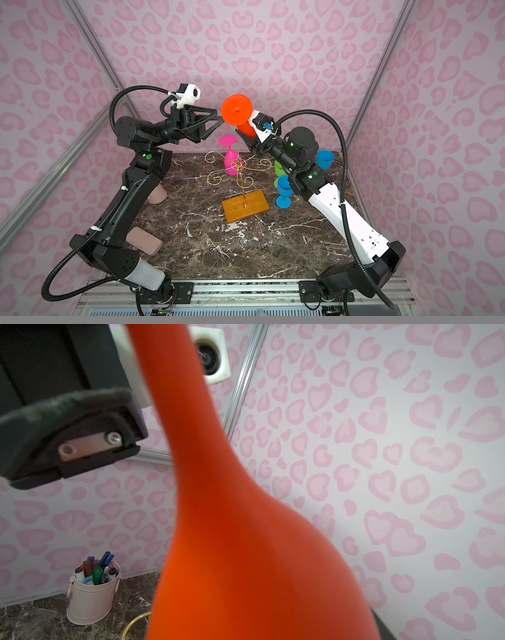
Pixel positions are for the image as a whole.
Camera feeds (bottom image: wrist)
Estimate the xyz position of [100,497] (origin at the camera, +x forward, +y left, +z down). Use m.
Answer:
(0.648, 0.438, 0.041)

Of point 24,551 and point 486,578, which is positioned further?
point 24,551

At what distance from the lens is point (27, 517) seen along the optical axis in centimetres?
56.9

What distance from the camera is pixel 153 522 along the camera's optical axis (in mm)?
786

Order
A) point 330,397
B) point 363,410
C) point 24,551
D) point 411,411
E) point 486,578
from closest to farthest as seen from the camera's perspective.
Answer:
point 486,578 < point 411,411 < point 363,410 < point 330,397 < point 24,551

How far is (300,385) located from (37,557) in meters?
0.849

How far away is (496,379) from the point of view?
34.0 cm

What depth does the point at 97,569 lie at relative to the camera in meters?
0.588

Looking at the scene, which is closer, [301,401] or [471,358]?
[471,358]

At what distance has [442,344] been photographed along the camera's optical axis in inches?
15.58

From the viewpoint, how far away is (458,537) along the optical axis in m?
0.359

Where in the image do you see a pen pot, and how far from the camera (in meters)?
(93, 592), 0.544 meters

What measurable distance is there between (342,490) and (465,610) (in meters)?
0.296

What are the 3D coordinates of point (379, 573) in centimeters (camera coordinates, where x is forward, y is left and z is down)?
(44.1, -27.7, 18.8)

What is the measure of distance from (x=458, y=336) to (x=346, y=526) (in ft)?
1.379

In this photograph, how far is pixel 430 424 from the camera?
40.2cm

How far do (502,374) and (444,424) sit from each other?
105 mm

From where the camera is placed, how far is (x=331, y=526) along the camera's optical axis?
1.714 ft
